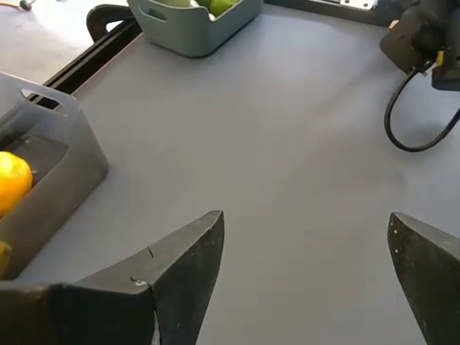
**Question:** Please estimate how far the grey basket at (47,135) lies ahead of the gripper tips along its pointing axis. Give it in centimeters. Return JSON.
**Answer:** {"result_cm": 24.3}

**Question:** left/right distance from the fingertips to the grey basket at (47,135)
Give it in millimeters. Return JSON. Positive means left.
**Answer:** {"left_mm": 267}

